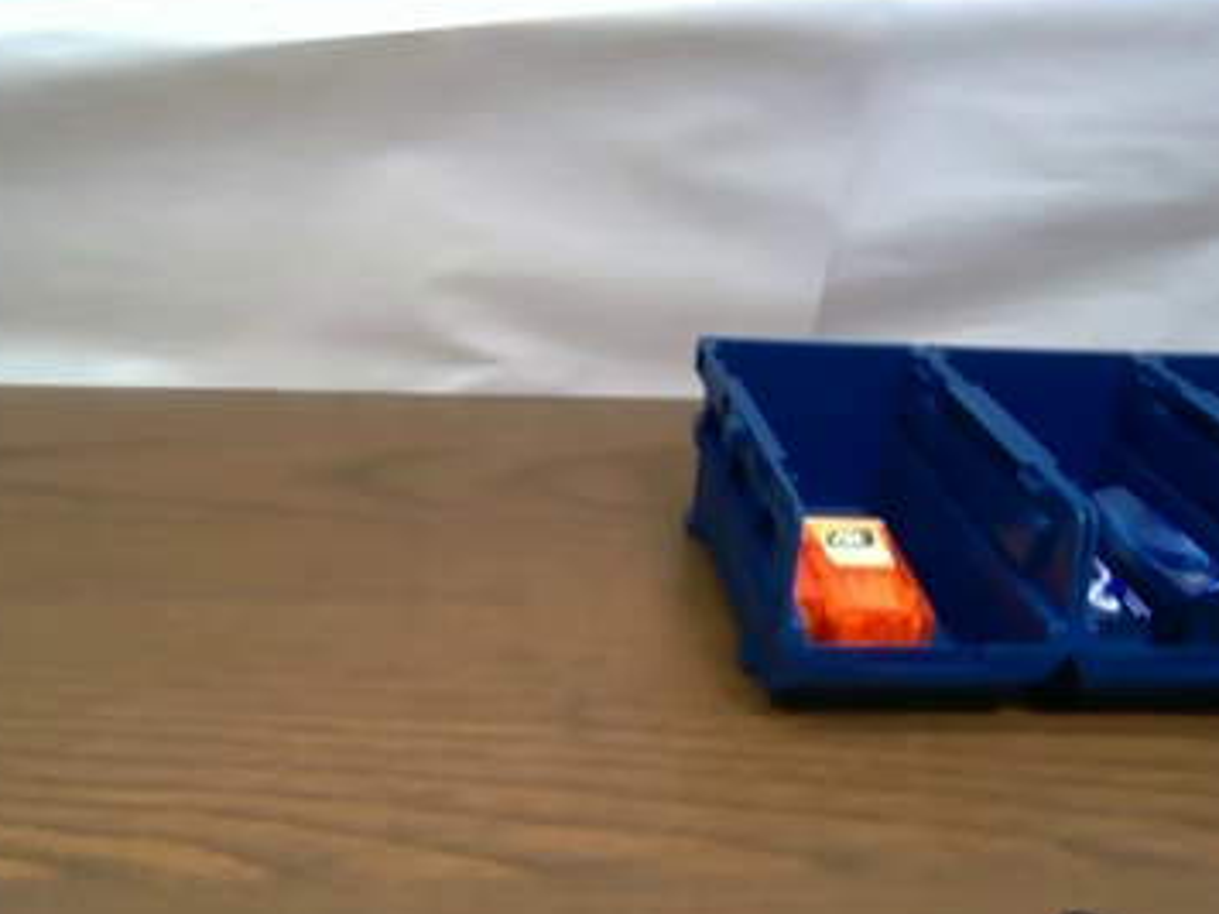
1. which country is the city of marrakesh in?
morocco
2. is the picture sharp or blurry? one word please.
blurry
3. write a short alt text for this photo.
a row of blue plastic bins holding small packages sits on a wooden surface in front of a white sheet.
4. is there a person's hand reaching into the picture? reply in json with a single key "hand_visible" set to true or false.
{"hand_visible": false}
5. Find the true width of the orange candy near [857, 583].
0.043 meters
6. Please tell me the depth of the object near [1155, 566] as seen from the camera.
0.412 meters
